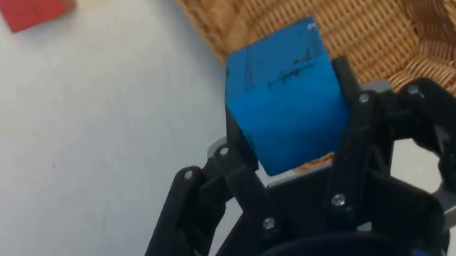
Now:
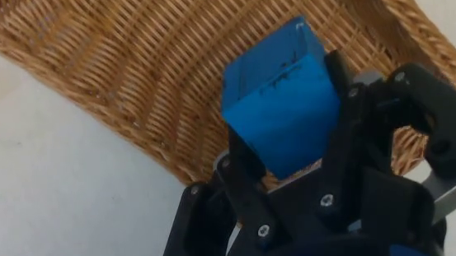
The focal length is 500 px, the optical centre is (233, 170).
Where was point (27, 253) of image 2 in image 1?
[75, 157]
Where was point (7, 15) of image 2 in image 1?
out of view
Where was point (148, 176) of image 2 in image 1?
[201, 103]
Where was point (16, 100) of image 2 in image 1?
[114, 8]
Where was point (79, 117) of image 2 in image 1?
[161, 35]
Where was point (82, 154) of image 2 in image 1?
[153, 70]
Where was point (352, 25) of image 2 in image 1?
[395, 1]
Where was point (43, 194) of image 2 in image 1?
[108, 101]
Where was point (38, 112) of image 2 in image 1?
[129, 23]
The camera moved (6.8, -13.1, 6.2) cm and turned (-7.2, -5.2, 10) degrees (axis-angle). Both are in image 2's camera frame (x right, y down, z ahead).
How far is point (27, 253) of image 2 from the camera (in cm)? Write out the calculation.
In image 1: (75, 157)
Lens distortion: small
Corrected for the turn = (75, 157) rotated by (7.2, 5.2, -10) degrees = (117, 118)
Parallax in y = 118 - 253 = -135 px
Pixels from centre = 118 - 170 = -52 px
Depth = (focal length × move down - pixels from centre × move ahead) / parallax = (500 × (-13.1) - (-52) × 6.2) / (-135) = (-6550 - (-322.4)) / (-135) = -6227.6 / (-135) = 46.1 cm
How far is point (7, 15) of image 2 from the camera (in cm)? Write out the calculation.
In image 1: out of view, so can't triangulate
Depth by eye ≈ 30.1 cm
